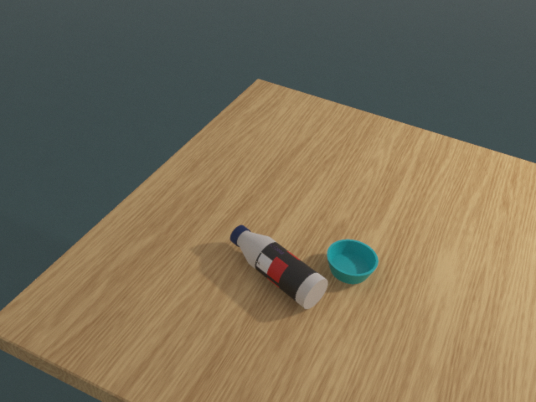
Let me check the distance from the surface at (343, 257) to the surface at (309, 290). 13 centimetres.
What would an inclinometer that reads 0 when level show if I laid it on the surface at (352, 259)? 1 degree.
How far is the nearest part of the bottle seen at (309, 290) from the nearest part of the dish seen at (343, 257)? 3 centimetres.
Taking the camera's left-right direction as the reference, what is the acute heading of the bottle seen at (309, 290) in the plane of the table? 45 degrees.
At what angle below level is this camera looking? 39 degrees.
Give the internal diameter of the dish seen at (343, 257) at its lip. 7 centimetres.
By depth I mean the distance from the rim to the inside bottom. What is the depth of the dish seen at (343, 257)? 2 centimetres.
